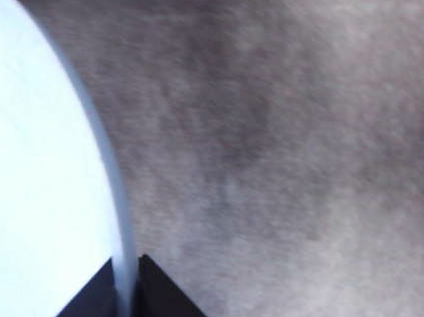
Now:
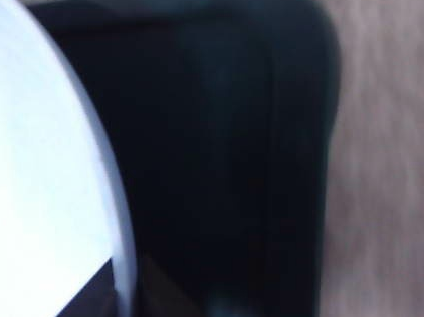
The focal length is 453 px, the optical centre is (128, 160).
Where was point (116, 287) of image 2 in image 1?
on the gripper
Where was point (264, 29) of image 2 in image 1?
out of view
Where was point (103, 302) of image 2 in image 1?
on the gripper
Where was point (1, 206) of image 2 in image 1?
out of view
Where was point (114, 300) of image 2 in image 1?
on the gripper
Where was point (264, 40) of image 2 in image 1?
out of view
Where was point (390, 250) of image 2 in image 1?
out of view
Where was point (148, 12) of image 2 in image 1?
out of view
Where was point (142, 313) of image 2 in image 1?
on the gripper
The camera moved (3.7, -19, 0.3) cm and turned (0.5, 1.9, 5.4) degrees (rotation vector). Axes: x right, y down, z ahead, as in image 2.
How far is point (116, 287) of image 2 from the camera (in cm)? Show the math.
Match in image 1: it moves with the camera, so can't triangulate
Depth ≈ 10.2 cm
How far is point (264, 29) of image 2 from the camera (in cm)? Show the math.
Match in image 1: out of view, so can't triangulate
Depth ≈ 10.5 cm
